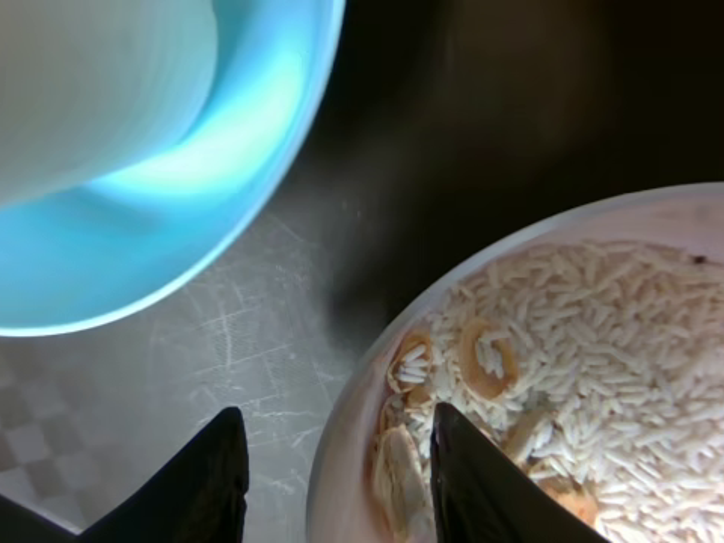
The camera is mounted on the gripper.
What's the depth of the spot at (426, 199) in this frame? Use centimetres. Answer in a sentence. Judging by eye, the spot at (426, 199) is 12.1 centimetres from the camera.
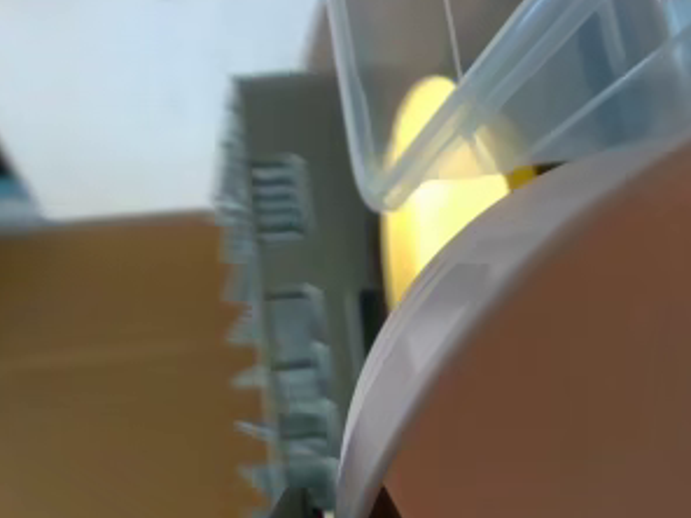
What's the depth of the spot at (173, 299) in this frame? Use centimetres. Answer in a sentence. Judging by eye, the spot at (173, 299) is 124.2 centimetres from the camera.
